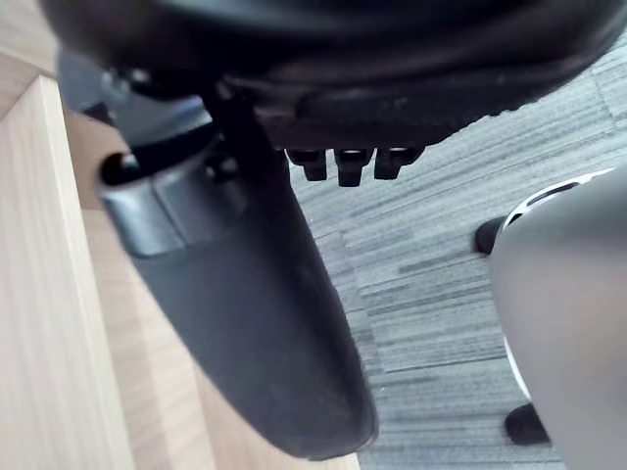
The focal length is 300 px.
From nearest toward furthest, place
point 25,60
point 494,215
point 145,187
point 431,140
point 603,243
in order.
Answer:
point 145,187 → point 431,140 → point 603,243 → point 25,60 → point 494,215

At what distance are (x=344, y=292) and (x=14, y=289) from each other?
527 millimetres

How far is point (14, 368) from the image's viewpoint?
1.154ft

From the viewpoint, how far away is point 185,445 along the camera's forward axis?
66.4cm

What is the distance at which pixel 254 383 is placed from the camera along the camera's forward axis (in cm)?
6.2

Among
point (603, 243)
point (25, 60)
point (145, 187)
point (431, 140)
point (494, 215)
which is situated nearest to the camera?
point (145, 187)

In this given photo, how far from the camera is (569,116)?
486mm

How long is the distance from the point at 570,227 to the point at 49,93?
47.9 centimetres

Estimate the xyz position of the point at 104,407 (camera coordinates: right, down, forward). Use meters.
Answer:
(-0.208, 0.164, 0.283)

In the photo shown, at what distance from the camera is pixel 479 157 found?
543 mm

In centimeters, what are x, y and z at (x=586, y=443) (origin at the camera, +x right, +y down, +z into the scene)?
(9.8, 7.6, 10.6)

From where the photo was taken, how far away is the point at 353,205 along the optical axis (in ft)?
2.134

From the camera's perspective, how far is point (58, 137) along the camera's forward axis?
32.1cm

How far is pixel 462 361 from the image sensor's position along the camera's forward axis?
55.5cm

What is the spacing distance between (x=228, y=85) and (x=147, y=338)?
29.83 inches

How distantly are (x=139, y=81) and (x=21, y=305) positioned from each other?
0.452 metres

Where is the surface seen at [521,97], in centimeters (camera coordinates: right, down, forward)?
(3.3, -2.3, 4.9)

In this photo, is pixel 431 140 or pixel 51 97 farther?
pixel 51 97

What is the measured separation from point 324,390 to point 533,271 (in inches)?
4.61

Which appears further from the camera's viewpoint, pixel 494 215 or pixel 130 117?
pixel 494 215

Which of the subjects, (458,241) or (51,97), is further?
(458,241)

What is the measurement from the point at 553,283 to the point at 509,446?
58.2 cm

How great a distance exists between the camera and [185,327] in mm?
55
